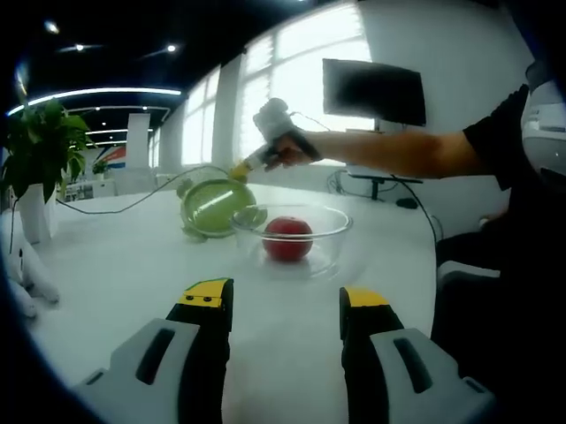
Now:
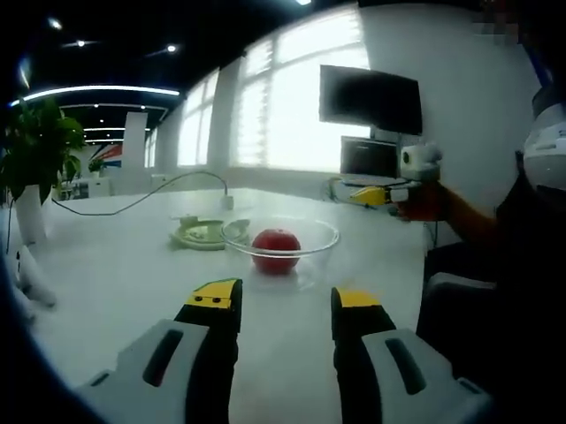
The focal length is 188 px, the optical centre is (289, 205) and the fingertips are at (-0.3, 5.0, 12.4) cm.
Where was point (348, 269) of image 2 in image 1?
[360, 257]
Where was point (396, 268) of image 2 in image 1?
[407, 256]
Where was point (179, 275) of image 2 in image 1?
[186, 267]
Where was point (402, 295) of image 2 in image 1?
[415, 283]
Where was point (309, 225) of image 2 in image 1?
[320, 212]
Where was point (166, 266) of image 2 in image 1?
[172, 259]
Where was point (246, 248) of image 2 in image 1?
[258, 234]
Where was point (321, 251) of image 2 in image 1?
[334, 235]
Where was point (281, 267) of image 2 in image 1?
[292, 253]
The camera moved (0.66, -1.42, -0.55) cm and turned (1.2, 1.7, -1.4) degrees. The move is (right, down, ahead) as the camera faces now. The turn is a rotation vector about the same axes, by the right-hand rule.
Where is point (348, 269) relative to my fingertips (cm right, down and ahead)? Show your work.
In image 1: (360, 257)
Lens distortion: small
With the camera's turn undone = (360, 257) rotated by (-1.2, -1.7, 1.4) degrees = (353, 262)
Disparity in y = 262 - 269 = -7 px, too small to triangulate
Depth by eye ≈ 28.1 cm
Right of the camera ≈ 9.7 cm
Down from the camera ≈ 10.4 cm
From the fingertips = (right, down, depth) - fingertips = (9.7, 10.4, 28.1) - (-0.3, 5.0, 12.4) = (10.0, 5.4, 15.7) cm
Would the fingertips close on that exact spot? no
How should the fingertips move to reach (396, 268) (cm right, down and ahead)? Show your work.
In image 1: (407, 256)
Lens distortion: too large to triangulate
Depth by eye ≈ 27.6 cm
Right of the camera ≈ 18.9 cm
Down from the camera ≈ 11.1 cm
From the fingertips = (right, down, depth) - fingertips = (18.9, 11.1, 27.6) - (-0.3, 5.0, 12.4) = (19.2, 6.1, 15.2) cm
Would the fingertips close on that exact spot? no
